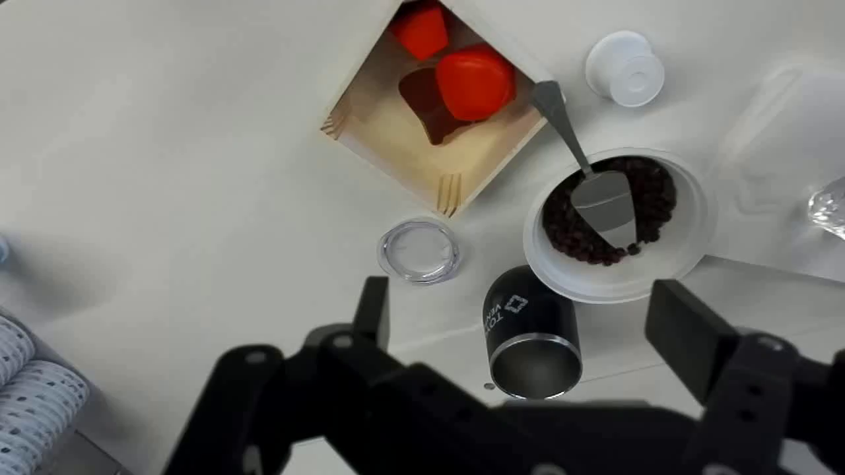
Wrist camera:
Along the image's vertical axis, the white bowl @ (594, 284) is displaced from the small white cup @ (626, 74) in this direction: down.
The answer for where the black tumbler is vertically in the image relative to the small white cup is down.
